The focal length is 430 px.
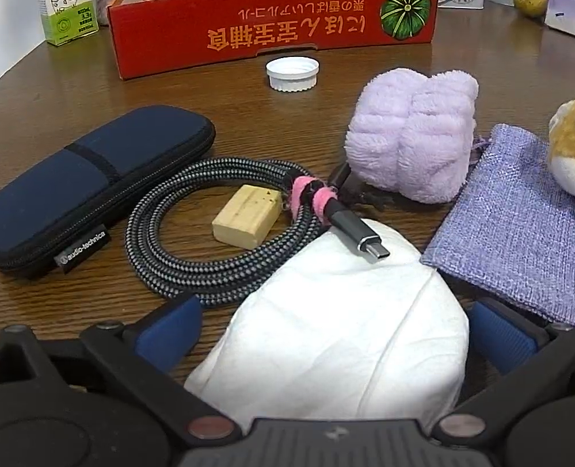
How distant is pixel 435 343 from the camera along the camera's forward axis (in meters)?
0.126

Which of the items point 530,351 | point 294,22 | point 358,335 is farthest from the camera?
point 294,22

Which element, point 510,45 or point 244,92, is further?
point 510,45

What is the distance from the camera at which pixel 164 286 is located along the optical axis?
166 mm

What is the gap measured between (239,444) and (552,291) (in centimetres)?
14.6

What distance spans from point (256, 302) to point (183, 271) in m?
0.041

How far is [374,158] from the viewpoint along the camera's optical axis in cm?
18.7

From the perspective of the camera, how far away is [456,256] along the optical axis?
0.164 metres

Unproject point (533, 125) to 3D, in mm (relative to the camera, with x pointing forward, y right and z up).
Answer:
(269, 178, 77)

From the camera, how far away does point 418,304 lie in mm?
138

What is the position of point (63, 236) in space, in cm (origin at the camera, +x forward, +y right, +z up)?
(17.6, -10.2, -0.3)

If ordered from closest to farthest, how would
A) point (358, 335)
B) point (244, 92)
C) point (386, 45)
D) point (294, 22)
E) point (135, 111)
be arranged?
point (358, 335), point (135, 111), point (244, 92), point (294, 22), point (386, 45)

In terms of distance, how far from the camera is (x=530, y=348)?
96 mm

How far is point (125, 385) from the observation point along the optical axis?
76 millimetres

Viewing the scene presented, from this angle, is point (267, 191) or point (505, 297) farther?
point (267, 191)

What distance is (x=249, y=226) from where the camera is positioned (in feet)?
0.601

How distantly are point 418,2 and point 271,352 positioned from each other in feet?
1.266

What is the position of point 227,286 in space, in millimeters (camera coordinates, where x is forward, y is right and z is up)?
(161, -23, -20)

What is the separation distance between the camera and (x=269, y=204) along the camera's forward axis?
0.636ft

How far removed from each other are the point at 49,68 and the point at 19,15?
34.6cm

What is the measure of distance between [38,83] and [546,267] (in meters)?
0.486

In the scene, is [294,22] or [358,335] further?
[294,22]

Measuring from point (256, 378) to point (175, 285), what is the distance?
0.189 ft
